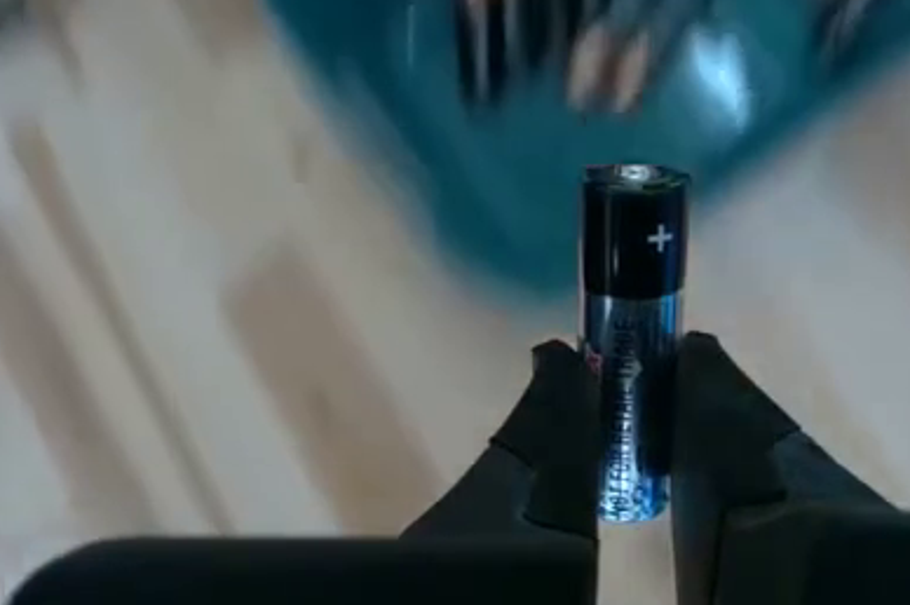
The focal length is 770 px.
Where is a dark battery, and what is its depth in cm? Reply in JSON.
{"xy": [634, 331], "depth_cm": 9.5}
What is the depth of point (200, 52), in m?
0.288
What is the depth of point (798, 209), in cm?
25.9
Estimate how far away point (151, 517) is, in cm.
28.2
